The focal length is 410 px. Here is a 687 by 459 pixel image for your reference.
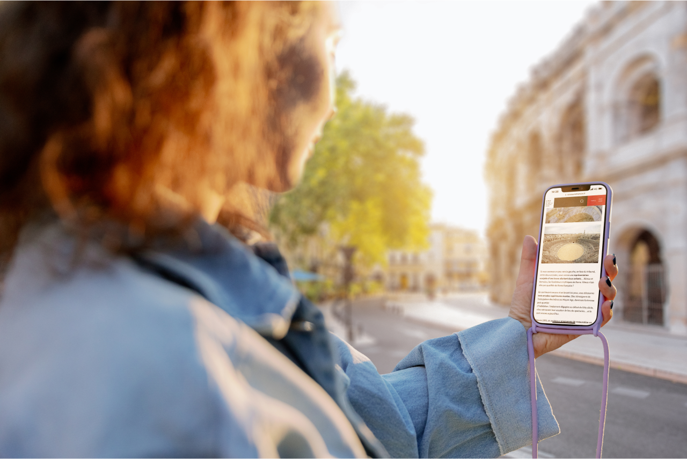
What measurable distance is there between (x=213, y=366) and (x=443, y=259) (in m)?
63.3

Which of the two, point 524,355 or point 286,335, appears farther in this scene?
point 524,355

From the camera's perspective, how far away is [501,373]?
49.9 inches

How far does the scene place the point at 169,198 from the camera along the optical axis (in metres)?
0.63

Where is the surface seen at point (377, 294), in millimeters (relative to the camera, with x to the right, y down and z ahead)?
(4206, 8209, 51969)

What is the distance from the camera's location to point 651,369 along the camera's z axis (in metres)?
1.64

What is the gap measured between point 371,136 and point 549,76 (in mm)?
8359

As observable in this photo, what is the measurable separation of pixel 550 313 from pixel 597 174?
1570 cm

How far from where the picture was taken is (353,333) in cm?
1286

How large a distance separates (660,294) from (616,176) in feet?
13.7

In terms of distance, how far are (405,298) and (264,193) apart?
40066 millimetres

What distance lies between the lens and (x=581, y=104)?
17.2 m

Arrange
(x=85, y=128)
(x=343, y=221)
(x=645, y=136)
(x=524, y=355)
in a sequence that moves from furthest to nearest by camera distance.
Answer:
(x=343, y=221)
(x=645, y=136)
(x=524, y=355)
(x=85, y=128)

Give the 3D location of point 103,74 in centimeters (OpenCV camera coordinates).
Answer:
(-33, -21, 57)

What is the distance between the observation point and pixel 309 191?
18422 millimetres

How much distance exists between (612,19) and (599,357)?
1636 centimetres

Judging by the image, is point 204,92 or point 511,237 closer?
point 204,92

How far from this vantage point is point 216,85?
0.68 metres

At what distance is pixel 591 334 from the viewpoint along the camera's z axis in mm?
1236

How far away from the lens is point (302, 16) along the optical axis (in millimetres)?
827

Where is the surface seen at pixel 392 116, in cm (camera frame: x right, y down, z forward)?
(273, -626, 2303)

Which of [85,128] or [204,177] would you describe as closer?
[85,128]

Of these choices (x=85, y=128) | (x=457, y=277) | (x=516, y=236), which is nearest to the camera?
(x=85, y=128)
